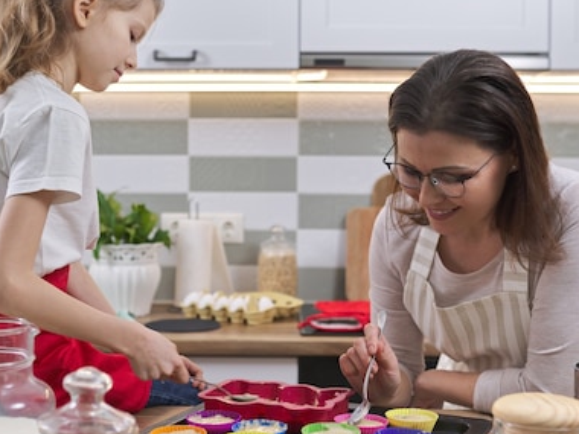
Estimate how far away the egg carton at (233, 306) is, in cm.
258.2
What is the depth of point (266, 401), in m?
1.322
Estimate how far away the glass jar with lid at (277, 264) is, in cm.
283.2
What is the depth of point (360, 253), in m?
2.795
